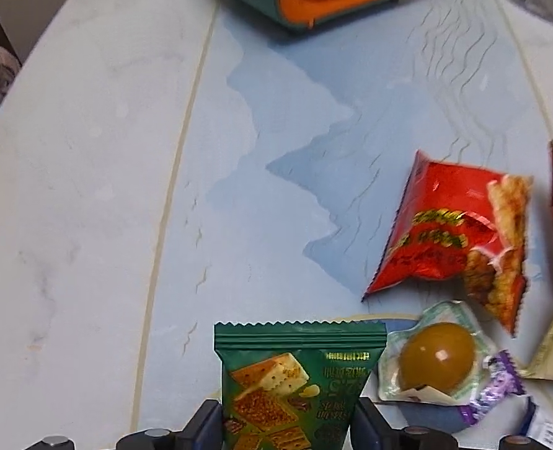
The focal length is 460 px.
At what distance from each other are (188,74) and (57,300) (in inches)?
8.04

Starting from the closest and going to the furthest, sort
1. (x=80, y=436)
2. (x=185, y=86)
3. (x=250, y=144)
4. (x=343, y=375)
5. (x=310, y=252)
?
(x=343, y=375) < (x=80, y=436) < (x=310, y=252) < (x=250, y=144) < (x=185, y=86)

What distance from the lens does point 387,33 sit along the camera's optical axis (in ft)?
1.279

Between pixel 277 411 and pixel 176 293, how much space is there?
14.6 centimetres

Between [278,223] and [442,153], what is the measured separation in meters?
0.133

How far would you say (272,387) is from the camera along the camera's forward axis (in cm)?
13.5

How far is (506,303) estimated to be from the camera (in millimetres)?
219

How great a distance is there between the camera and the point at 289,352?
131 millimetres

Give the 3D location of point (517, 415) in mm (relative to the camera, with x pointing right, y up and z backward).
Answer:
(142, -106, -228)

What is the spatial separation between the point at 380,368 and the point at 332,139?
0.543ft

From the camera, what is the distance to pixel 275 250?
28.4cm

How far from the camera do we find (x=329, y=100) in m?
0.346

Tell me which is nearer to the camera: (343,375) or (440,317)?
(343,375)

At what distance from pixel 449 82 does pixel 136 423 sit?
0.343 metres

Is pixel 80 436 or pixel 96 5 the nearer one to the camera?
pixel 80 436

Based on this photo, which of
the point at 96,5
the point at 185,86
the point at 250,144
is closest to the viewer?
the point at 250,144

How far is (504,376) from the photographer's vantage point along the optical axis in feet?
0.755

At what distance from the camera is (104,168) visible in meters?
0.320

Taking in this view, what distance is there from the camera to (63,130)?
341 millimetres

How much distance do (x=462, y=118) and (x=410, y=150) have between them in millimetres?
61

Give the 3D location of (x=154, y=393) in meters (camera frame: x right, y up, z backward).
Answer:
(-0.069, -0.092, -0.241)

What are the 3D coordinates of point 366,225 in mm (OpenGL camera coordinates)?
(57, 1, -291)

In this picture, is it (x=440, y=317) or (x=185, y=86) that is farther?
(x=185, y=86)
